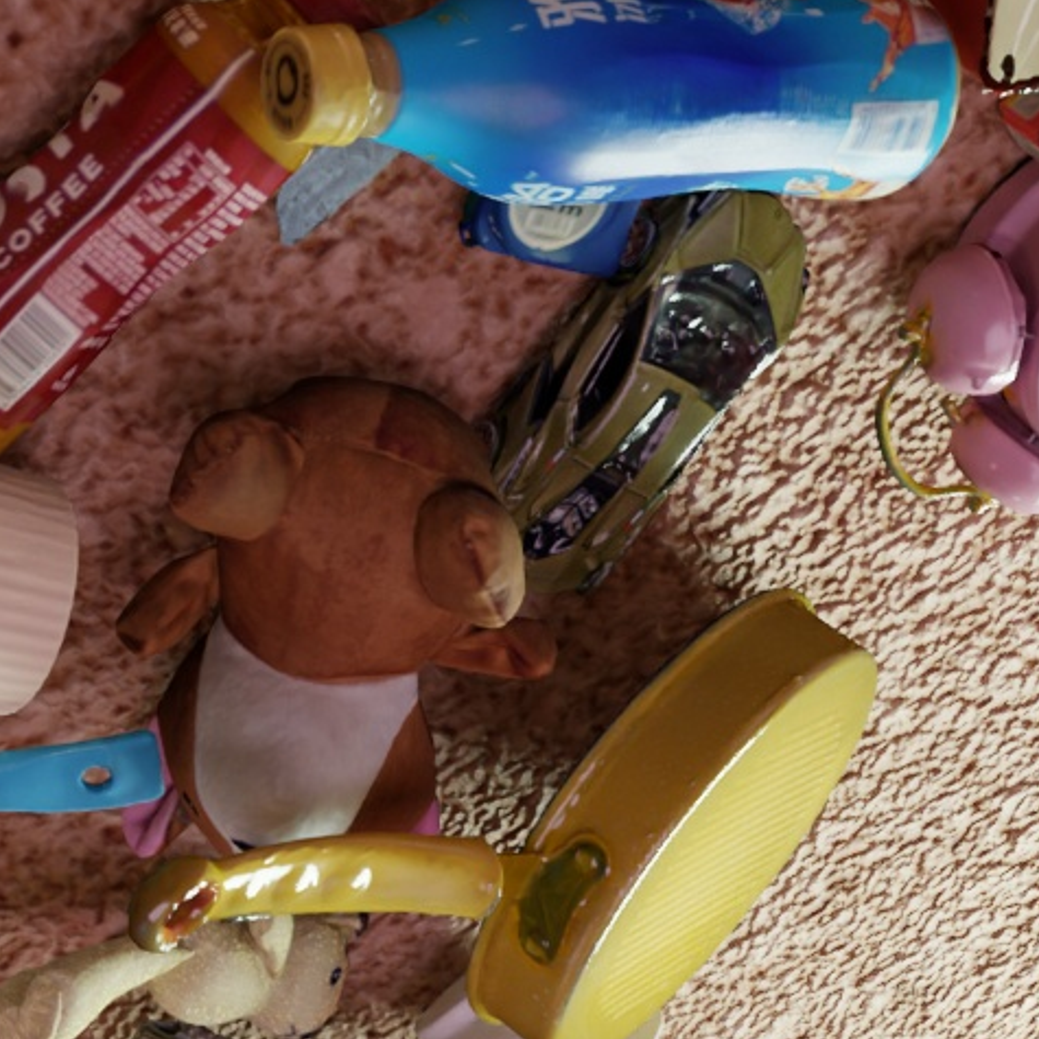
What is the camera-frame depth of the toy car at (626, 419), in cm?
68.0
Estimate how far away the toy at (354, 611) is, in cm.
67.2
